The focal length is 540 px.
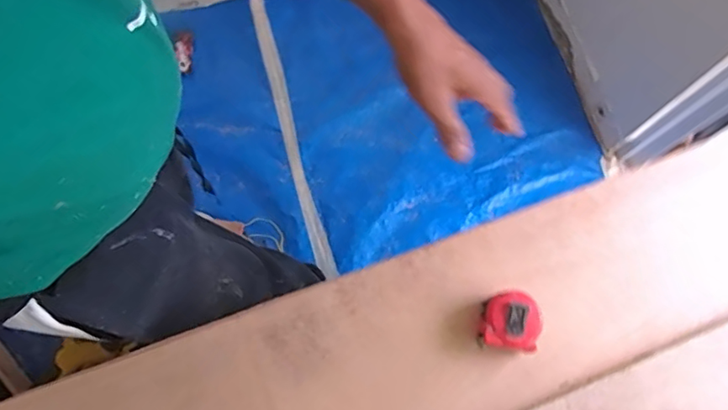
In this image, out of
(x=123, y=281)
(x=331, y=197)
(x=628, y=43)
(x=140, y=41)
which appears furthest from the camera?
(x=628, y=43)

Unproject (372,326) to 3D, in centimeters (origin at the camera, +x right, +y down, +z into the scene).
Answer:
(1.0, 13.5, 59.9)

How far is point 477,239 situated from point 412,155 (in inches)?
33.12

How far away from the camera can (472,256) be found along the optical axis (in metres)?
0.632

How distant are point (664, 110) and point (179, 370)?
4.082 ft

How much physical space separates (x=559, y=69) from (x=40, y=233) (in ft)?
4.843

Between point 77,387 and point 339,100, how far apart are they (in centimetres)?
108.6

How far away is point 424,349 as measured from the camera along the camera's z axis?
59.1 cm

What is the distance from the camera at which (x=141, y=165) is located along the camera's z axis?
0.417 meters

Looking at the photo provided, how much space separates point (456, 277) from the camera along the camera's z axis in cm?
62.0

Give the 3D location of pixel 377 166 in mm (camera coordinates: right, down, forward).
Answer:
(35, -103, 1454)

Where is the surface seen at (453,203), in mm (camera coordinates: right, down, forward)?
(233, -3, 1407)

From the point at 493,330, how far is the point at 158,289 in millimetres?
375

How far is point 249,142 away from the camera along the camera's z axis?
1442 millimetres

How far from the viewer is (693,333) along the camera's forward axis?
1.974 ft

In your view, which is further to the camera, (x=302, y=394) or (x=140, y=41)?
(x=302, y=394)

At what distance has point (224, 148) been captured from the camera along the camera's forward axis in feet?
4.665

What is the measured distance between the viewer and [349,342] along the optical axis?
1.944 feet

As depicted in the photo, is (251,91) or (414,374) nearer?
(414,374)

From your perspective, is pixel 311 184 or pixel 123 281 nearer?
pixel 123 281

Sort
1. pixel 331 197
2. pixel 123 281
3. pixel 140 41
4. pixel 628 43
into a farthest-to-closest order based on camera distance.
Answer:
pixel 628 43 > pixel 331 197 > pixel 123 281 > pixel 140 41

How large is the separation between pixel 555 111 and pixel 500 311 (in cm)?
105.9

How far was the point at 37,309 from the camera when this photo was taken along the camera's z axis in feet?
1.650
